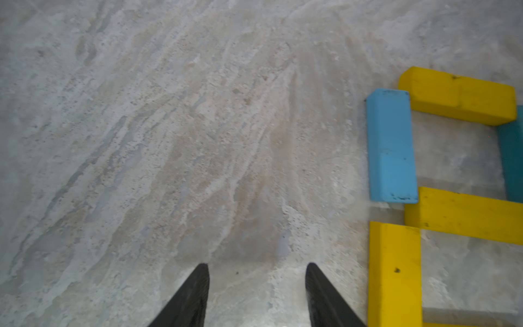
To reach the yellow top block at 445,94, the hand has to go right.
To reach the yellow bar at 395,265, the hand has to go right.
To reach the light blue block at 393,179, the hand has to go right.
